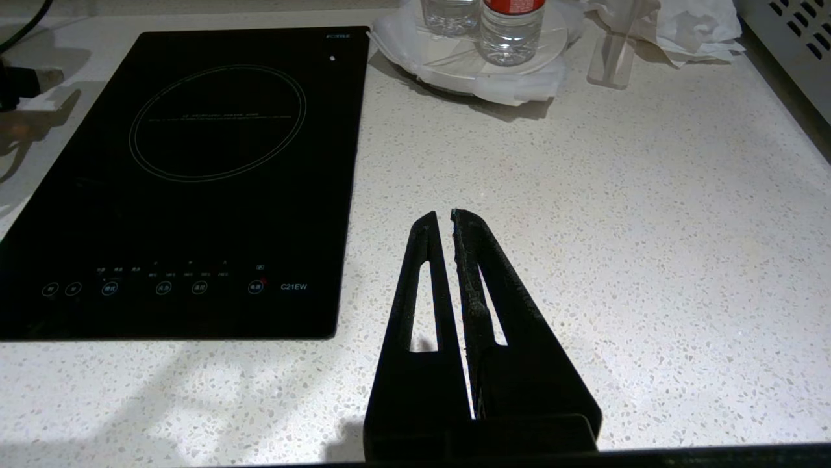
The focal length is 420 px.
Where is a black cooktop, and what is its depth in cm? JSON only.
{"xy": [174, 241], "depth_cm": 35.9}
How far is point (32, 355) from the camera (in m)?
0.31
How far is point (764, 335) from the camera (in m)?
0.31
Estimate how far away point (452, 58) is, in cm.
45.1
